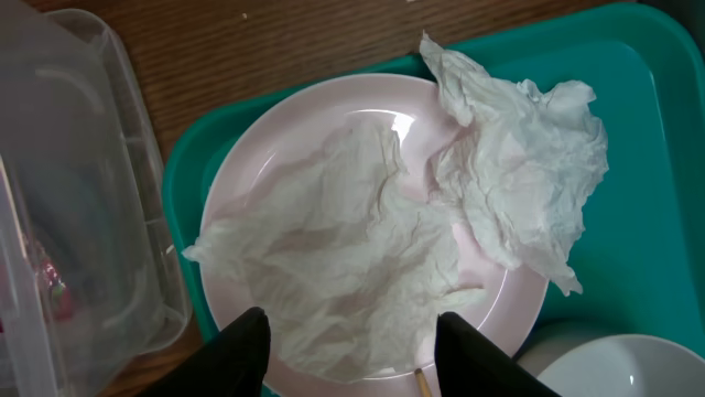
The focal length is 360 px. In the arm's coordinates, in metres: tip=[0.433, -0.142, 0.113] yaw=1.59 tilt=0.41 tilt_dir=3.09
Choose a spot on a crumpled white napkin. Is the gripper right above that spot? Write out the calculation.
Crumpled white napkin: pixel (364, 259)
Where the gripper would land: (345, 249)
Gap right in the picture ≈ 0.011 m
Gap up in the picture ≈ -0.006 m
Picture right, in the arm's axes = (cos(yaw), sin(yaw)) = (cos(1.59), sin(1.59)) = (-0.019, 1.000)
Picture up, in the arm's axes = (-sin(yaw), cos(yaw)) = (-1.000, -0.019)
Move = gap right * picture right + gap up * picture up = 0.011 * (-0.019, 1.000) + (-0.006) * (-1.000, -0.019) = (0.006, 0.011) m
Target = tip + move = (0.433, -0.142) + (0.006, 0.011) = (0.439, -0.131) m
Length of the move = sqrt(0.006^2 + 0.011^2) = 0.013 m
Lined up (within 0.02 m)? 0.013 < 0.02, so yes
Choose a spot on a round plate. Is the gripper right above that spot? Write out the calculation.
Round plate: pixel (277, 145)
Where the gripper would land: (345, 249)
Gap right in the picture ≈ -0.036 m
Gap up in the picture ≈ 0.058 m
Picture right, in the arm's axes = (cos(yaw), sin(yaw)) = (cos(1.59), sin(1.59)) = (-0.019, 1.000)
Picture up, in the arm's axes = (-sin(yaw), cos(yaw)) = (-1.000, -0.019)
Move = gap right * picture right + gap up * picture up = -0.036 * (-0.019, 1.000) + 0.058 * (-1.000, -0.019) = (-0.057, -0.037) m
Target = tip + move = (0.433, -0.142) + (-0.057, -0.037) = (0.376, -0.179) m
Length of the move = sqrt((-0.057)^2 + (-0.037)^2) = 0.068 m
Lined up (within 0.02 m)? 0.068 >= 0.02, so no
